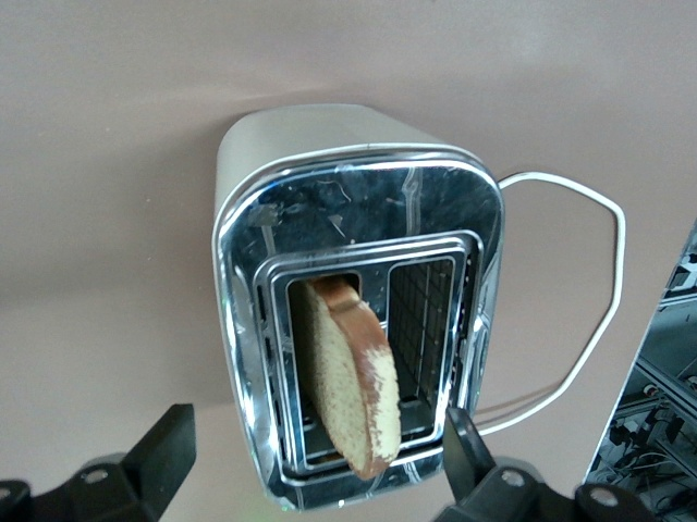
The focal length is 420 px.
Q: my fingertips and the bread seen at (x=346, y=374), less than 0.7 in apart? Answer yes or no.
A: no
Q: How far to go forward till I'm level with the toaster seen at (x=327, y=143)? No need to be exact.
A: ~5 cm
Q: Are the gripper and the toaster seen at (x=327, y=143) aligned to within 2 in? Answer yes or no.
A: no
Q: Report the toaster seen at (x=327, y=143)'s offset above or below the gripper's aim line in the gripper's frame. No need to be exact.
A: 11 cm up
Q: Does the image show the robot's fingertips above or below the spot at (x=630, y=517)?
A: above
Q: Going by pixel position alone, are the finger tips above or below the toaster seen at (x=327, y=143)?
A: below
